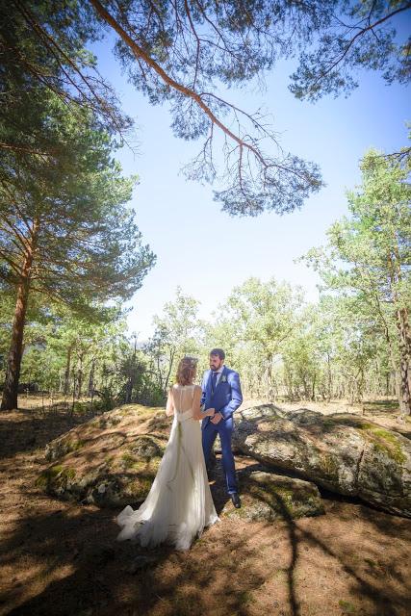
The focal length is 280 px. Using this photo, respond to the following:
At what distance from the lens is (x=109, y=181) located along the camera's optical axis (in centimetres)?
1298

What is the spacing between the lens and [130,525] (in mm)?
4000

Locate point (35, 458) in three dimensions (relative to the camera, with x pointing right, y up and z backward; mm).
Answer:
(-4363, -3858, -7137)

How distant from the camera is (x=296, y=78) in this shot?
6.04 metres

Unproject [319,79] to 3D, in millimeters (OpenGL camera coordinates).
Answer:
(2474, 4980, -6070)

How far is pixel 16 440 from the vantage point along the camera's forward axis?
8.55 meters

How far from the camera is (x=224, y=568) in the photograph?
335 centimetres

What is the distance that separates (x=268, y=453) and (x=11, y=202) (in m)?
12.1

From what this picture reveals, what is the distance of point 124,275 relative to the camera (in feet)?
44.3

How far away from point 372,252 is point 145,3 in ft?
47.2

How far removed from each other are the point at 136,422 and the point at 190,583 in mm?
4465

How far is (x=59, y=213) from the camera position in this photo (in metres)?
11.3

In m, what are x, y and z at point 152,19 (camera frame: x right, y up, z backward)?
(-1.04, 5.66, -5.47)

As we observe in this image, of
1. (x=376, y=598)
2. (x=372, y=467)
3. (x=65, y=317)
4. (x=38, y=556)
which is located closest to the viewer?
(x=376, y=598)

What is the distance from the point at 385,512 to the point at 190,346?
112 feet

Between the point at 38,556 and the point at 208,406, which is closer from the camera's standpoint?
the point at 38,556

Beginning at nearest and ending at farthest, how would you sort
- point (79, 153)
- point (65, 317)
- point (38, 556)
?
point (38, 556) < point (79, 153) < point (65, 317)

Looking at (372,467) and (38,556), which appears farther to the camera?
(372,467)

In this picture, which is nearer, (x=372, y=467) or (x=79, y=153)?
(x=372, y=467)

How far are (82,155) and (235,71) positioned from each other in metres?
4.75

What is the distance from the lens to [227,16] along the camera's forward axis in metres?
5.52

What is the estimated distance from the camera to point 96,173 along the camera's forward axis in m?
11.7

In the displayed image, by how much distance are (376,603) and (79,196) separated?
13030mm
